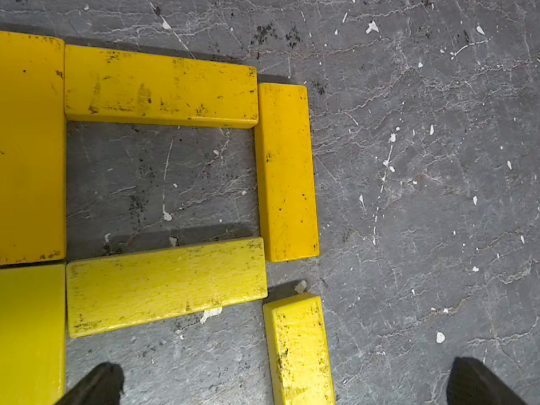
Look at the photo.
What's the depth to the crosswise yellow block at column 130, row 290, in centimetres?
16.9
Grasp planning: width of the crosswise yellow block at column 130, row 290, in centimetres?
2.9
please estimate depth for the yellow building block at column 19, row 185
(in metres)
0.156
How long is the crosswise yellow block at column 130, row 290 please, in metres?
0.088
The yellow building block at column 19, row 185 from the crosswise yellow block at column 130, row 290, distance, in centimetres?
6.1
